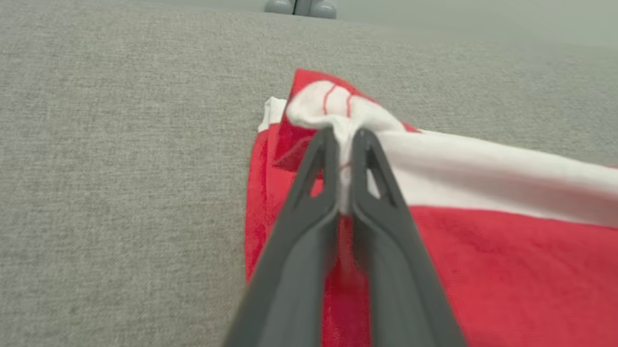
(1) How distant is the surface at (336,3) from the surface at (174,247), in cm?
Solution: I'd say 55.9 centimeters.
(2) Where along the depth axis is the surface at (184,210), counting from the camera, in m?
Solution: Somewhere near 0.175 meters.
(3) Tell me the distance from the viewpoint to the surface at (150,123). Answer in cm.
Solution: It's roughly 20.3 centimeters from the lens.
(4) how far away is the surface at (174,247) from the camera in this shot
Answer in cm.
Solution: 16.4 centimeters.
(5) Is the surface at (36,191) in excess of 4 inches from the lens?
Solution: Yes.
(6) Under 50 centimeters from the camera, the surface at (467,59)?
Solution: Yes.
